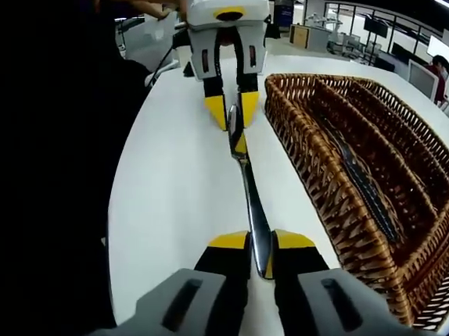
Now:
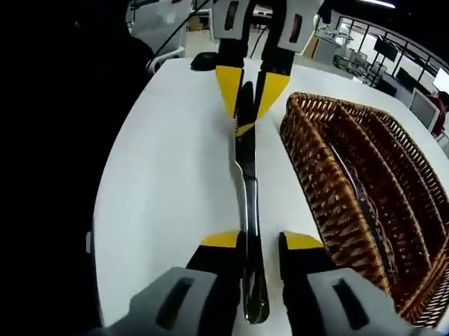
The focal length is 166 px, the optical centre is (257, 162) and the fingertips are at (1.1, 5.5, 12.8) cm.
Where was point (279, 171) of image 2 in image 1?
[269, 150]
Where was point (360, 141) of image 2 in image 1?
[343, 107]
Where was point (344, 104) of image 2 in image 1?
[322, 77]
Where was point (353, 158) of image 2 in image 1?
[337, 122]
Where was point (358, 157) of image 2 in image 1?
[342, 120]
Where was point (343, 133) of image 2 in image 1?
[325, 103]
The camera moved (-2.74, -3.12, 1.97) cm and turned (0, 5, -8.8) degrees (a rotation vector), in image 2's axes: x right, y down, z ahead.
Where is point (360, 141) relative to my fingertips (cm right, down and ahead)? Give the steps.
Match in image 1: (343, 107)
Lens distortion: too large to triangulate
Estimated depth ≈ 18.0 cm
Right of the camera ≈ 13.2 cm
Down from the camera ≈ -2.7 cm
From the fingertips = (right, down, depth) − fingertips = (13.2, -2.7, 18.0) − (1.1, 5.5, 12.8) = (12.1, -8.2, 5.2) cm
Between the fingers? no
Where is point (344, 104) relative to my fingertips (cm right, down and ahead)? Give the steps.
Match in image 1: (322, 77)
Lens distortion: significant, but it mostly cancels in the depth
Without the rotation = (322, 77) rotated by (0, -5, 8.8) degrees = (318, 89)
Parallax in x = 318 − 344 = -26 px
Pixels from centre = 318 − 257 = 61 px
Depth = (focal length × move right − pixels from centre × move ahead) / parallax = (166 × (-2.74) − 61 × 1.97) / (-26) = (-454.84 − 120.17) / (-26) = -575.01 / (-26) = 22.1 cm
Right of the camera ≈ 13.6 cm
Down from the camera ≈ -9.1 cm
From the fingertips = (right, down, depth) − fingertips = (13.6, -9.1, 22.1) − (1.1, 5.5, 12.8) = (12.5, -14.6, 9.3) cm
Between the fingers? no
